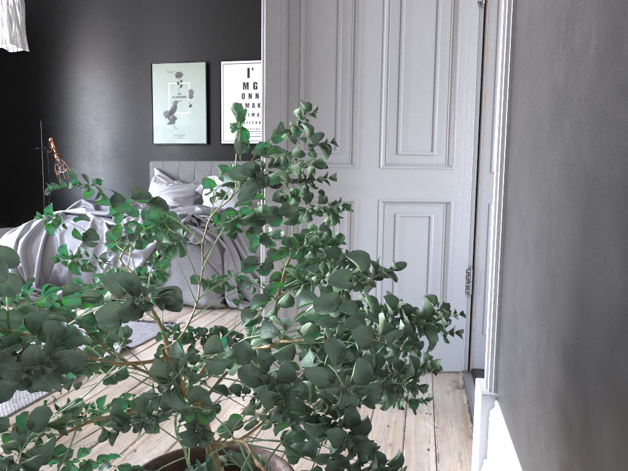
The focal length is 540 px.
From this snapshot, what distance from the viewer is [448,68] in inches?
107

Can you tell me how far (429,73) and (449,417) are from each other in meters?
1.64

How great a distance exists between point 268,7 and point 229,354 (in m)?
2.31

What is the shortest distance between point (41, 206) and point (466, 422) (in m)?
7.35

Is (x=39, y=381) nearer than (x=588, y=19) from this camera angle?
Yes

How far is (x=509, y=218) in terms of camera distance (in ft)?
5.00

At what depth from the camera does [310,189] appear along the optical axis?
2712mm

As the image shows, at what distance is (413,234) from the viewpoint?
2791 mm

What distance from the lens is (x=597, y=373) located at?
74 cm

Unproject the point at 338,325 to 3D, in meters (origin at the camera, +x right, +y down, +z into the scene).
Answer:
(0.03, 0.09, 0.63)

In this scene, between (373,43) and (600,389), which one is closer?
(600,389)

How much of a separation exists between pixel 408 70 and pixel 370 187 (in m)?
0.61

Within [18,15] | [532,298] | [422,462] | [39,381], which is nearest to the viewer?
[39,381]

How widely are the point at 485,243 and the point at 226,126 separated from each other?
5.04 meters

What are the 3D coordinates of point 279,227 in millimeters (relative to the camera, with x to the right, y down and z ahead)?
(-170, -93, 2722)

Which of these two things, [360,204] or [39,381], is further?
[360,204]

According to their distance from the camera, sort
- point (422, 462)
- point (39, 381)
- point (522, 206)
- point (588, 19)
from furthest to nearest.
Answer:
point (422, 462) → point (522, 206) → point (588, 19) → point (39, 381)

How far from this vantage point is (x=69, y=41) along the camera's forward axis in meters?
7.51

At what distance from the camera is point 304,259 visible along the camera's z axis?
1.18 meters

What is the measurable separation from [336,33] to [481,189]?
3.49 ft

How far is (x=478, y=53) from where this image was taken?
2727 millimetres

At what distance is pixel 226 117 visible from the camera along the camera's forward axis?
23.4 feet

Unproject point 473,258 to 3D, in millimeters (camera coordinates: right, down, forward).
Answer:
(873, 67, 2983)
